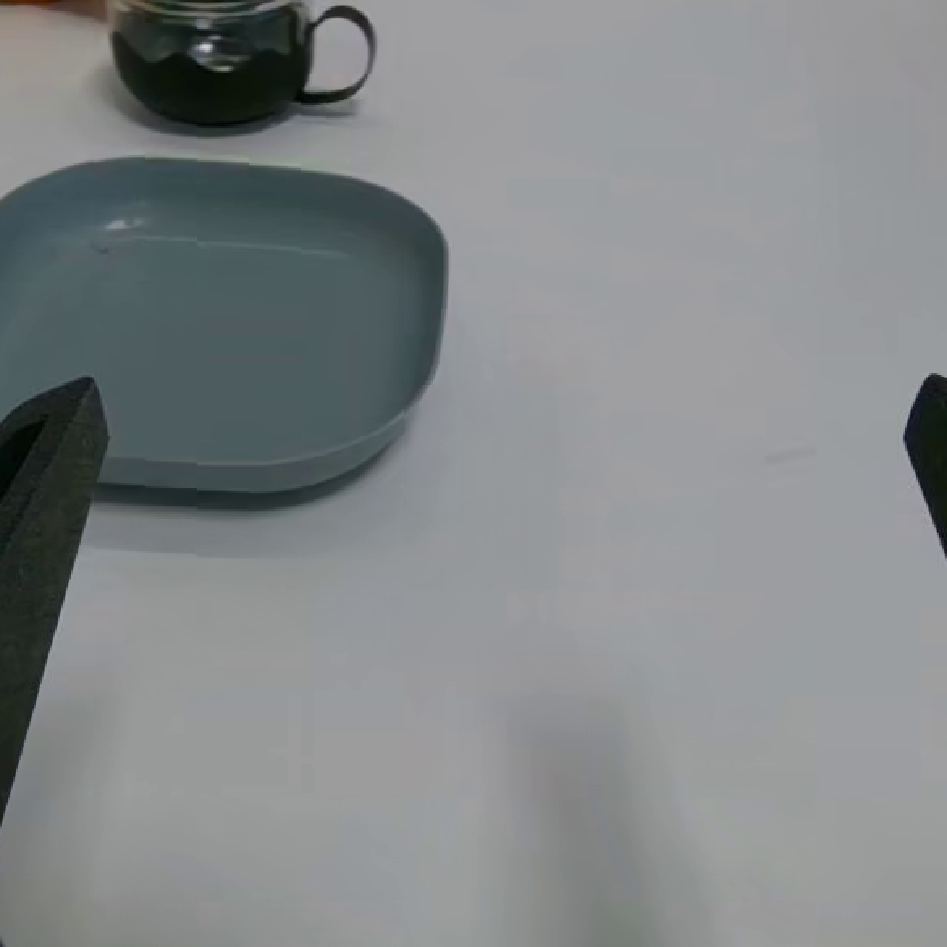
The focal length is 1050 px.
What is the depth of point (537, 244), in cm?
34.6
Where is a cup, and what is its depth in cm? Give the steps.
Position in the image: (243, 75)
Edge pixels: (112, 41), (357, 10)
Size in the image = sqrt((357 - 112)^2 + (41 - 10)^2) = 247 px
Real size ≈ 8.8 cm
Depth = focal length * real size / size in the image = 1050 * 8.8 / 247 = 37.4 cm
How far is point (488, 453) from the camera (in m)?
0.271
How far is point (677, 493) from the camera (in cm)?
26.3
